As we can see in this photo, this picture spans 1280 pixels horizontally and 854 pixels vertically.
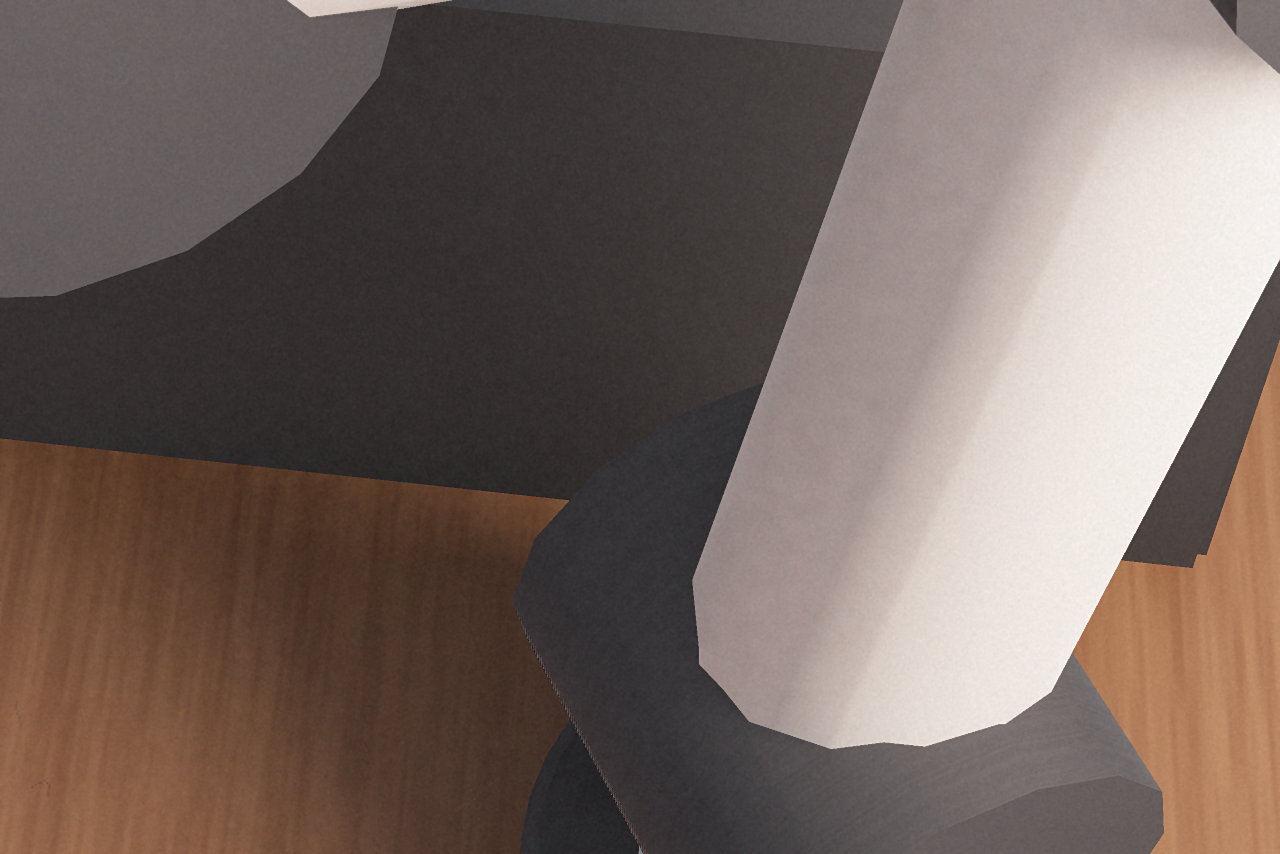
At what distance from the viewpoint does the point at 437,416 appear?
0.832 meters

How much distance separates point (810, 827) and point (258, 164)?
0.195 metres

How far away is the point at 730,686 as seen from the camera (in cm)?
66.4

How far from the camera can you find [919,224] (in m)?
0.557

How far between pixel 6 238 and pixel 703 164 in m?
0.254

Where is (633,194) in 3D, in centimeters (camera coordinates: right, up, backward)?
(-0.1, 5.2, -75.2)

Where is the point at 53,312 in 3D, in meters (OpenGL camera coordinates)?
(-0.143, 0.028, -0.812)

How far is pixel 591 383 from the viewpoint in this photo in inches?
32.05

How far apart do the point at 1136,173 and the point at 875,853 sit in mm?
172

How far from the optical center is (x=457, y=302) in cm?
79.2

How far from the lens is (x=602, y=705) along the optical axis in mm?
694

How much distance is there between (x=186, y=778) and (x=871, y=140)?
0.312 metres

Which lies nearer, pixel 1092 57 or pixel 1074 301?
pixel 1092 57

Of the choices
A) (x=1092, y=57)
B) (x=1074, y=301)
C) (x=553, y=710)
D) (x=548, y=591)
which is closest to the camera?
(x=1092, y=57)

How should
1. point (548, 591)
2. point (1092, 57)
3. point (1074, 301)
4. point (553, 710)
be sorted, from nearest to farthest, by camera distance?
point (1092, 57) < point (1074, 301) < point (548, 591) < point (553, 710)

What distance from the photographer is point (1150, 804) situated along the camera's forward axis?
2.235 ft

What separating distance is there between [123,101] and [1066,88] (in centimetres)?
14.5

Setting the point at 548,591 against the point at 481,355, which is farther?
the point at 481,355

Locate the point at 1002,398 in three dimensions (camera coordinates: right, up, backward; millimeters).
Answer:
(62, 5, -570)

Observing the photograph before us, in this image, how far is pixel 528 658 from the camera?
830 mm

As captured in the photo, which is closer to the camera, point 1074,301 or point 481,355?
point 1074,301

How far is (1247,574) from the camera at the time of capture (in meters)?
0.853

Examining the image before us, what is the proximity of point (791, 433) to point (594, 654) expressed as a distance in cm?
9.9
